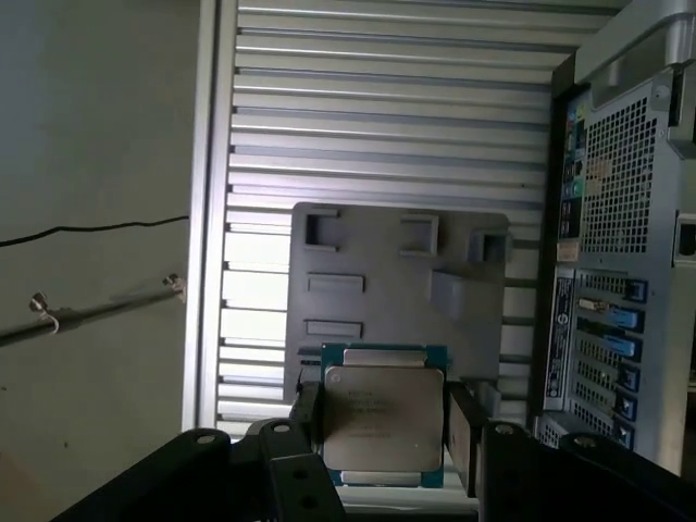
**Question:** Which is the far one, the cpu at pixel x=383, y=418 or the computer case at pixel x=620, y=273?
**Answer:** computer case

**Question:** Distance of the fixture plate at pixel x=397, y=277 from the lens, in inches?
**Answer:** 17.1

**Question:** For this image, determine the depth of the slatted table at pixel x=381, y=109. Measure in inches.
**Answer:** 17.1

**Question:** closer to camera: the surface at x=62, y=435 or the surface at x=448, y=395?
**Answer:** surface at x=448, y=395

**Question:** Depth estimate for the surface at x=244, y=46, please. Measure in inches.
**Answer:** 17.1

